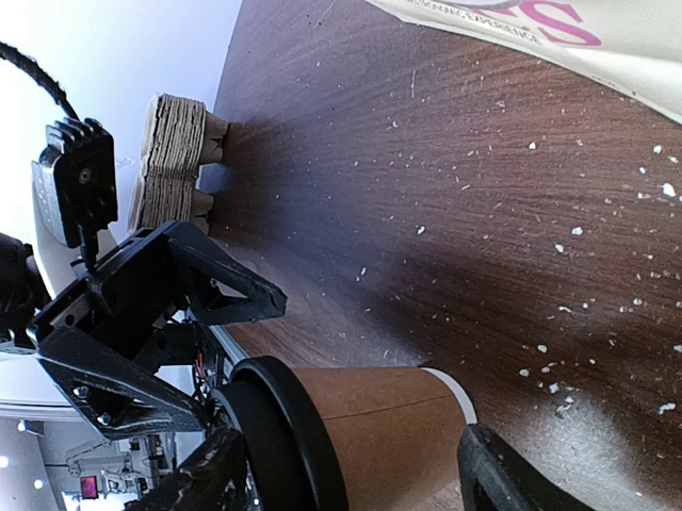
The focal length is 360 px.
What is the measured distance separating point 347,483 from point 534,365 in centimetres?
8.7

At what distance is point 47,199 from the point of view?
0.369 feet

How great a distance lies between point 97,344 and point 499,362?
0.563 feet

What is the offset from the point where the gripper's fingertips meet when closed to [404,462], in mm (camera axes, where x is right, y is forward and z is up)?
(19, 20, -20)

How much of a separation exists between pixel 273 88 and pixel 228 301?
265mm

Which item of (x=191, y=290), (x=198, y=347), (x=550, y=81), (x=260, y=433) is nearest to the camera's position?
(x=260, y=433)

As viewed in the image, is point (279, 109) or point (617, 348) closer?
point (617, 348)

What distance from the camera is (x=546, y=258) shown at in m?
0.130

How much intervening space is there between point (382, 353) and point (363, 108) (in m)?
0.160

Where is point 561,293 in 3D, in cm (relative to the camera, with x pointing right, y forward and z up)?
(8.4, 12.3, -1.6)

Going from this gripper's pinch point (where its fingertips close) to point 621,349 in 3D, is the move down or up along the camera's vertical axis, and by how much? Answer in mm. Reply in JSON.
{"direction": "up", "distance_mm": 20}

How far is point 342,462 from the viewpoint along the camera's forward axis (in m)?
0.098

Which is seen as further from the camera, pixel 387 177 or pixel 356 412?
pixel 387 177

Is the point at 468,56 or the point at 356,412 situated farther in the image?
the point at 468,56

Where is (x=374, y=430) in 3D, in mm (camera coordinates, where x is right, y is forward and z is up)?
(10, 113, -61)

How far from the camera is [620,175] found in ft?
0.344

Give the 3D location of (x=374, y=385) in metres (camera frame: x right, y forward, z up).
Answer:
(0.011, 0.135, -0.053)

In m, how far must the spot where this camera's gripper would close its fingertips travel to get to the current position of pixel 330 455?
0.011

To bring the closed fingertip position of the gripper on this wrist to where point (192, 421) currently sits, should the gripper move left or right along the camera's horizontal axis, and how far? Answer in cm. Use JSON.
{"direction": "left", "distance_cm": 6.1}

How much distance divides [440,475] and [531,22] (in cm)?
15.7

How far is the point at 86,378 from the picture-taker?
0.384 ft

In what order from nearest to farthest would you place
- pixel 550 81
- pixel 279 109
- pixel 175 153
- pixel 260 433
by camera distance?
pixel 260 433 → pixel 550 81 → pixel 279 109 → pixel 175 153

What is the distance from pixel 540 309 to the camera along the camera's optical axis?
0.426 feet

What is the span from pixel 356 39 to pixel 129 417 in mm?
288

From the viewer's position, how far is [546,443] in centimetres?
11.8

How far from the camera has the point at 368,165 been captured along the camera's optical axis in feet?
0.738

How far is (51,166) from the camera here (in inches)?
4.02
